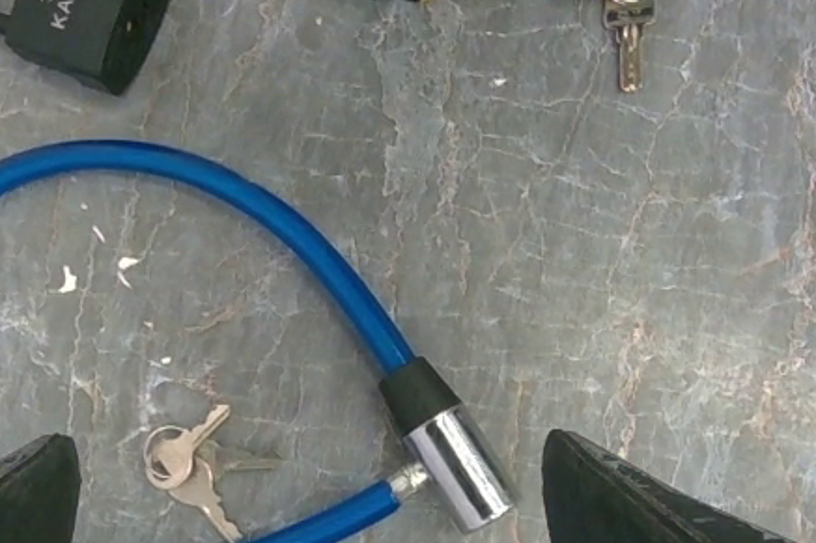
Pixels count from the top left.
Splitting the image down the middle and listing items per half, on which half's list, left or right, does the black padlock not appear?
right
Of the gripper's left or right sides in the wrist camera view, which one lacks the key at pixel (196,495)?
right
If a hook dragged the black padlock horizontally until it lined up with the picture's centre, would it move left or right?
right
